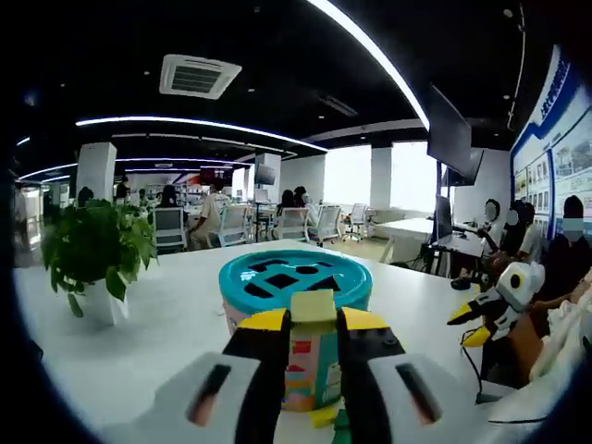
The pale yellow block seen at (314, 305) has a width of 0.029 meters.
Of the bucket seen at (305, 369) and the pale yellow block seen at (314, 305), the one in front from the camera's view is the pale yellow block.
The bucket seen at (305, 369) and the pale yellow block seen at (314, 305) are 0.114 meters apart.
